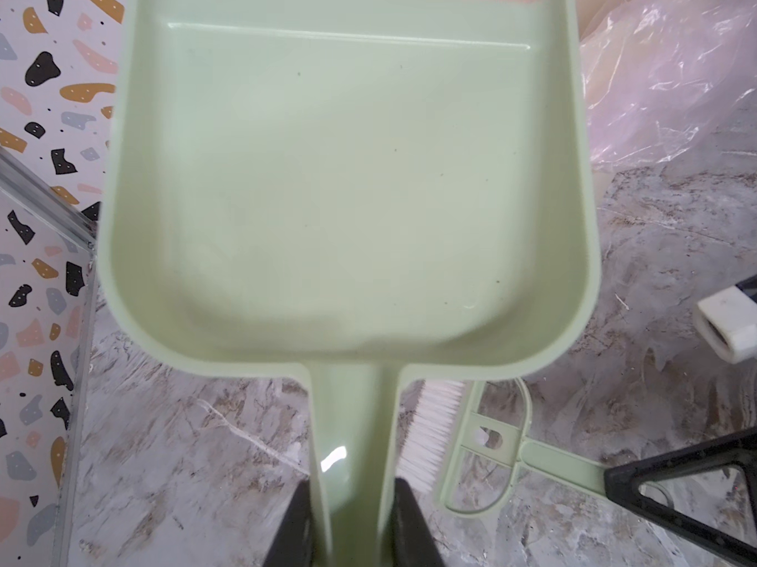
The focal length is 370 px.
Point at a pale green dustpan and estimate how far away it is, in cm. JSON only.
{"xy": [342, 173], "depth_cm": 11.4}
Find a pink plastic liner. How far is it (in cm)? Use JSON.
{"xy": [657, 29], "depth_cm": 16.7}
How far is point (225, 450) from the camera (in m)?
0.399
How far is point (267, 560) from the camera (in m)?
0.064
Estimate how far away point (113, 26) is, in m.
0.446
